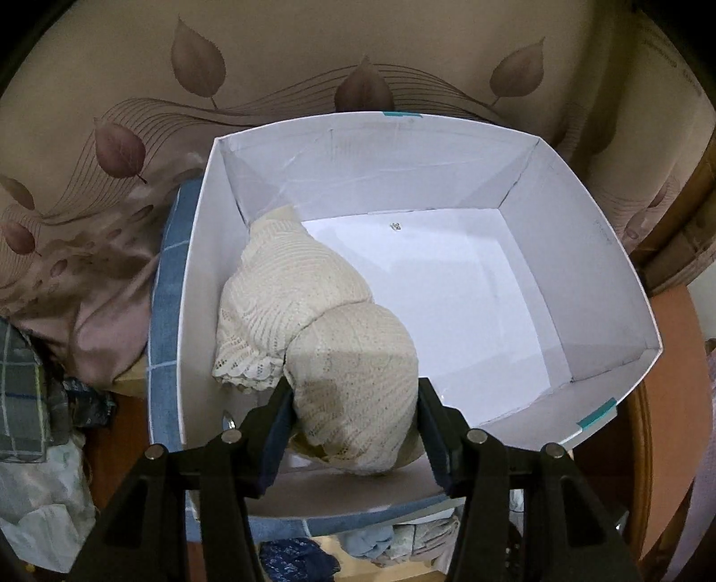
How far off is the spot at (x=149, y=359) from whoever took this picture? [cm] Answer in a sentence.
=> The distance between the camera and the spot at (x=149, y=359) comes out to 20.4 cm.
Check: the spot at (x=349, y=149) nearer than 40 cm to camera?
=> yes
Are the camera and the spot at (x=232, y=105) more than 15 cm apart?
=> yes
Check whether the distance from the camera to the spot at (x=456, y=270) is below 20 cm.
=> no
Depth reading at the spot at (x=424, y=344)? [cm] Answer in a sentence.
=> The spot at (x=424, y=344) has a depth from the camera of 21.8 cm.
